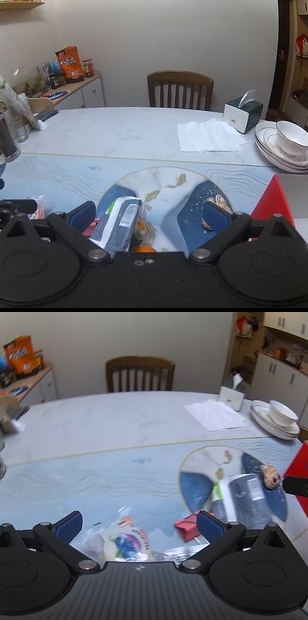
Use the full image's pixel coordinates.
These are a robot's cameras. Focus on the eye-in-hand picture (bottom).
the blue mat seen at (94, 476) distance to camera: 31 centimetres
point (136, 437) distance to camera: 40 centimetres
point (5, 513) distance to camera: 22 centimetres
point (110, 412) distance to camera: 47 centimetres
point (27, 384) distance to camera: 62 centimetres
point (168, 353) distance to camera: 107 centimetres
